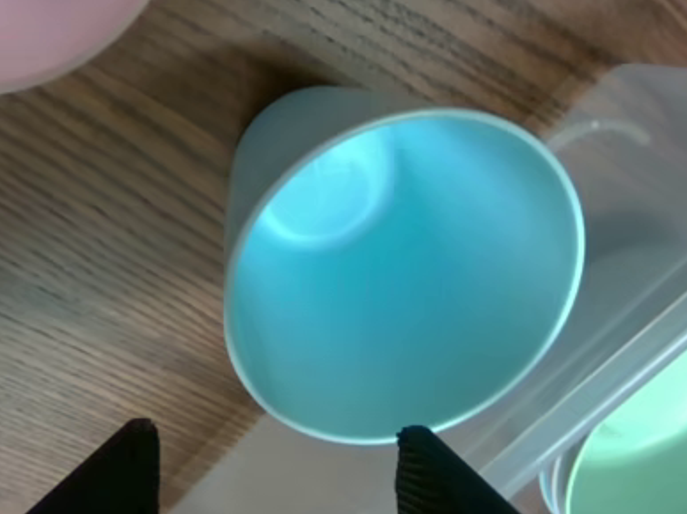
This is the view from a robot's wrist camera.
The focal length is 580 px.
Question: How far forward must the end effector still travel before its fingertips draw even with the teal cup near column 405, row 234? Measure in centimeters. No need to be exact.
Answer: around 9 cm

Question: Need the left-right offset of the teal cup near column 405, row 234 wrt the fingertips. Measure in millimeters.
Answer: right 39 mm

